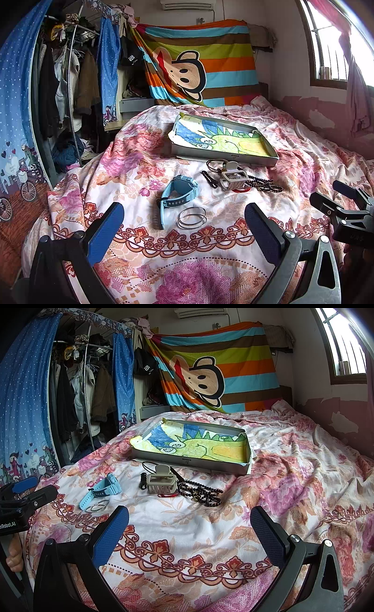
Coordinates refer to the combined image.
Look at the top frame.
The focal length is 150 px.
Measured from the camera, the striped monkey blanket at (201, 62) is 154.0 cm away.
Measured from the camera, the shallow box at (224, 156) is 40.3 cm away.
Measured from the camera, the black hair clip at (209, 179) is 32.4 cm away.
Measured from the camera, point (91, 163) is 37.2 cm away.
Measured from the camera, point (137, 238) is 17.1 cm away.
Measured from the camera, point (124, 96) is 143.3 cm away.
